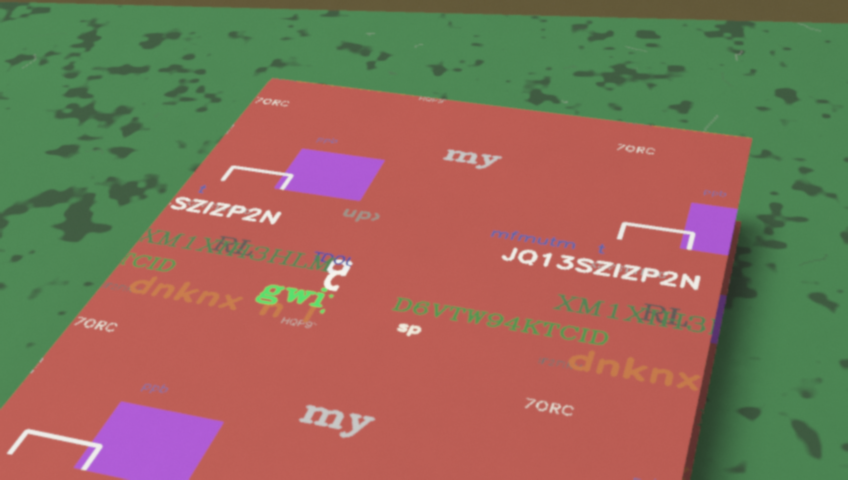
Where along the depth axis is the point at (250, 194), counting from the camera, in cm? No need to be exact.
29 cm.
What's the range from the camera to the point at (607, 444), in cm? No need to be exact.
23 cm.
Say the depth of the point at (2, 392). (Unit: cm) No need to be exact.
28 cm.
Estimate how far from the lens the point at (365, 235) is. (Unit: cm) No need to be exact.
28 cm.
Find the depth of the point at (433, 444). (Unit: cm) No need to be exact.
23 cm.
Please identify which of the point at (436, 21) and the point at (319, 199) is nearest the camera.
The point at (319, 199).
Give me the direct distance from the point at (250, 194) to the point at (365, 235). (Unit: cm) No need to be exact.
3 cm.
